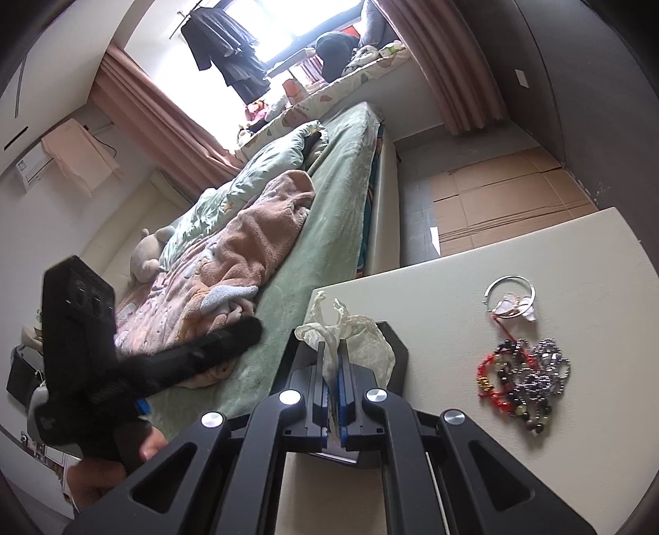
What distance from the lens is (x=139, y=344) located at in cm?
71.8

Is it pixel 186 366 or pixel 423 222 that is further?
pixel 423 222

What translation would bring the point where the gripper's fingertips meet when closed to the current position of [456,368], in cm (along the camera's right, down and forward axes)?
(11.0, 3.8, 6.2)

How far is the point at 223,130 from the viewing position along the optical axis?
1.81 meters

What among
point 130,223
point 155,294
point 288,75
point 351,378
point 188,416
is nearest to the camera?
point 351,378

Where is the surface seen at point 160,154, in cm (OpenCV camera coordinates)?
(-153.7, -116.7, 170.4)

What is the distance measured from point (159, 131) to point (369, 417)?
95.21 inches

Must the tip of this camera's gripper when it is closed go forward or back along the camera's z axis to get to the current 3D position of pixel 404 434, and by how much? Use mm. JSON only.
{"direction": "back", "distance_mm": 69}

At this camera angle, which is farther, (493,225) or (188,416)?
(493,225)

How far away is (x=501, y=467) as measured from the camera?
0.135 ft

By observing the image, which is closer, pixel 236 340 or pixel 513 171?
pixel 236 340

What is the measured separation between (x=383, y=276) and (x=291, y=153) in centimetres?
65.0

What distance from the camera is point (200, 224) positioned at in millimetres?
1090

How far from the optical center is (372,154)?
88.4cm

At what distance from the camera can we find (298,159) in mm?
765

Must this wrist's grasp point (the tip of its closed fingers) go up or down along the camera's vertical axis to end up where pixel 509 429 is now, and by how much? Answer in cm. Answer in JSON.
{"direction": "down", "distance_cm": 7.5}

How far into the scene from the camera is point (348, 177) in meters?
0.63

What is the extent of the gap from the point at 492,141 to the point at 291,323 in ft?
4.74

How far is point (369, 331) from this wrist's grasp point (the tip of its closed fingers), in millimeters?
23

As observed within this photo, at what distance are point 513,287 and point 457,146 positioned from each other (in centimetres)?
139.4

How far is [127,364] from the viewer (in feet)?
0.25

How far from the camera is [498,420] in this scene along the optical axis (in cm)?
14.1

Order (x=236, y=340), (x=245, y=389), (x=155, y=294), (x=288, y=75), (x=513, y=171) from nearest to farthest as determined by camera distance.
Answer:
(x=236, y=340) → (x=245, y=389) → (x=513, y=171) → (x=155, y=294) → (x=288, y=75)

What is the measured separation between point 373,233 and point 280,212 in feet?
0.92

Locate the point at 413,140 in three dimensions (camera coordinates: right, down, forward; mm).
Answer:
(557, -940, 1418)

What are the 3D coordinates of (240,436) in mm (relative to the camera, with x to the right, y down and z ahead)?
(-28, 49, 66)

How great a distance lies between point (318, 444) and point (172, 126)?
89.35 inches
